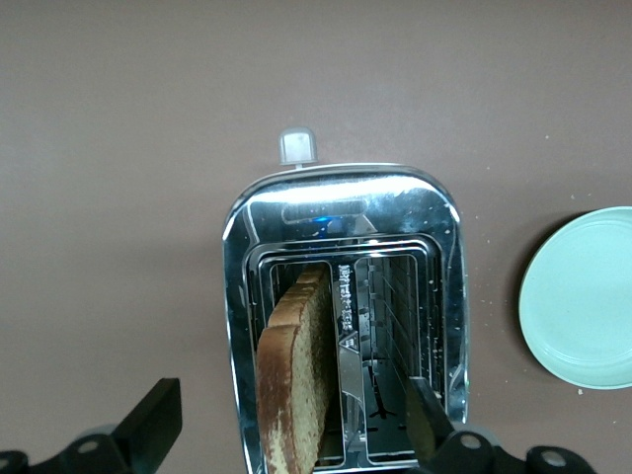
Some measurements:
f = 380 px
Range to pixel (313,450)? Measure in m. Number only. 0.24
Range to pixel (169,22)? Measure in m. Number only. 0.38
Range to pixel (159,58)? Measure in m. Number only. 0.39
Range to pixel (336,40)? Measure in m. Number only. 0.39
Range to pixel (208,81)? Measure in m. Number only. 0.39
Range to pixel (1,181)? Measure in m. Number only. 0.41
